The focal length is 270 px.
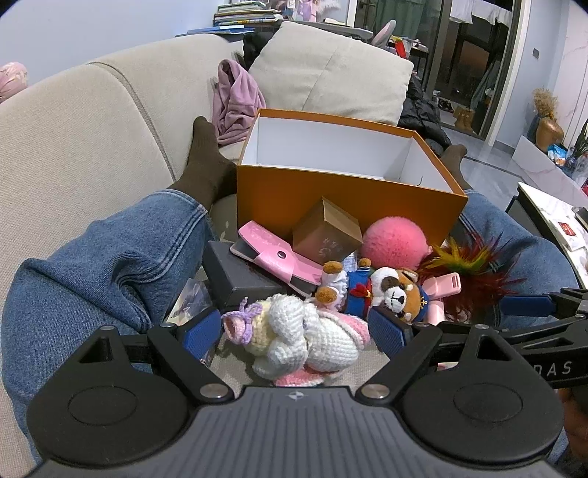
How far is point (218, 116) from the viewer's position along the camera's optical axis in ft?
1.978

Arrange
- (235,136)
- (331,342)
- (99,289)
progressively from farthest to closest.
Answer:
(235,136) > (331,342) > (99,289)

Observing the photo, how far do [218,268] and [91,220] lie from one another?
18.8cm

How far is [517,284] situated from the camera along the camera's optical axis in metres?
0.266

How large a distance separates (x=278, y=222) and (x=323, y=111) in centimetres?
41.1

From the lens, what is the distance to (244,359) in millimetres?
265

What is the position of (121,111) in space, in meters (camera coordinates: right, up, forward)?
(-0.279, 0.213, 0.331)

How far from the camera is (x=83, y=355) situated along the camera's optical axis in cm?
6.5

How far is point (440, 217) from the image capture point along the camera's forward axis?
12.97 inches

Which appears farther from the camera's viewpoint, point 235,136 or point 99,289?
point 235,136

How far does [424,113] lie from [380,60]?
0.221m

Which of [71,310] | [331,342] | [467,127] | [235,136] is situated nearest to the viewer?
[71,310]

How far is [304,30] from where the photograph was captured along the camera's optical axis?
65.7 centimetres

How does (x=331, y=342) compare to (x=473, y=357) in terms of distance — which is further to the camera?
(x=331, y=342)

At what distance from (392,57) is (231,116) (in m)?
0.540

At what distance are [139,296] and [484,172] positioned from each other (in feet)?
7.570

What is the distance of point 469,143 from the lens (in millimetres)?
2133

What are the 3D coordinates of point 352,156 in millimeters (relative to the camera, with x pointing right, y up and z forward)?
(107, 171, 501)

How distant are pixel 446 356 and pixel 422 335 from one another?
0.62 inches

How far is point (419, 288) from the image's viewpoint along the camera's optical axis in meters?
0.289

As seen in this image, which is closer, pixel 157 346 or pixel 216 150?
pixel 157 346

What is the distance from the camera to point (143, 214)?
27.5 centimetres

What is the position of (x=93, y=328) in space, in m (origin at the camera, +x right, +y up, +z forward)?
(-0.145, -0.059, 0.149)
